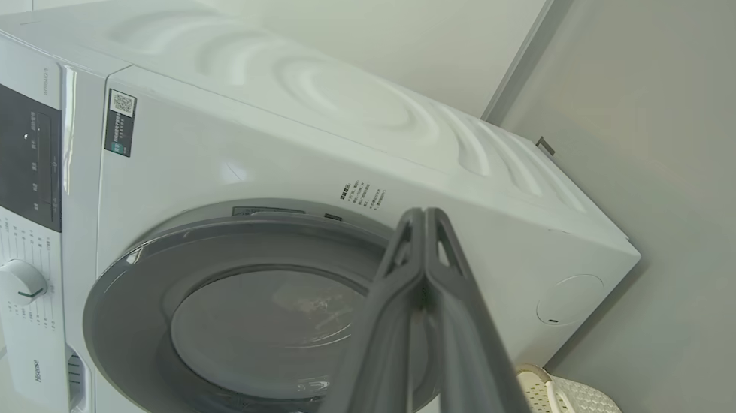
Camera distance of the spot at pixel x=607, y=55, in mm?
roughly 767 mm
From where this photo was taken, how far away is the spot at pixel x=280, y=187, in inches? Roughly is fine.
roughly 17 in
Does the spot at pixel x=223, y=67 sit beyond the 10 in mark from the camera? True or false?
true
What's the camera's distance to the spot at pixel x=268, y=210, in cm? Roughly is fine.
roughly 42 cm
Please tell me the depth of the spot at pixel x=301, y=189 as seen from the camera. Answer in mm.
roughly 433 mm
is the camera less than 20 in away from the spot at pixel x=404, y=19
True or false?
false
